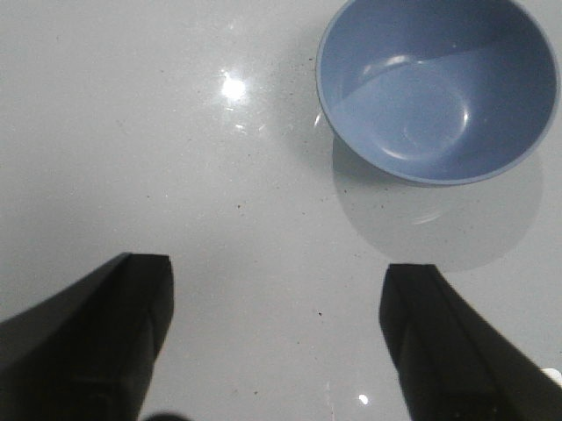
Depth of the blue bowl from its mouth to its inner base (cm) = 5.5 cm
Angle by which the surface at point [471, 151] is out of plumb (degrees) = 29°
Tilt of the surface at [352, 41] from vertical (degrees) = 21°
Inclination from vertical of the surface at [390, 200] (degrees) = 90°
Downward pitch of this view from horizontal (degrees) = 76°
